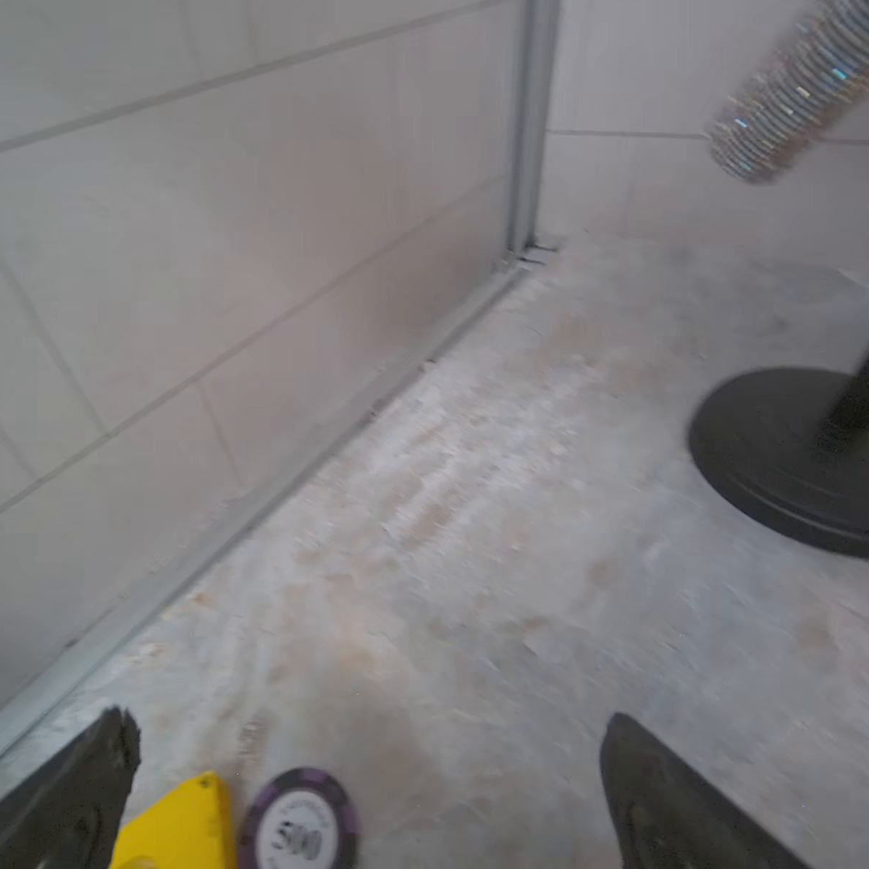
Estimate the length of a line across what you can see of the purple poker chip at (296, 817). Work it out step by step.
Actual size ≈ 3.8 cm
Endpoints: (242, 817), (356, 817)
Size in the image = 356 − 242 = 114 px
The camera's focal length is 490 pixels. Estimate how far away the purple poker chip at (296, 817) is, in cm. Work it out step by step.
Depth = focal length × actual size / size in the image = 490 × 3.8 / 114 = 16.3 cm
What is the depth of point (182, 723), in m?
0.19
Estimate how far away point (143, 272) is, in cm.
22.3
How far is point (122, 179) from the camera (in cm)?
20.3
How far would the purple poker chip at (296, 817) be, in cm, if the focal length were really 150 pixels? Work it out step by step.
Depth = focal length × actual size / size in the image = 150 × 3.8 / 114 = 5.0 cm
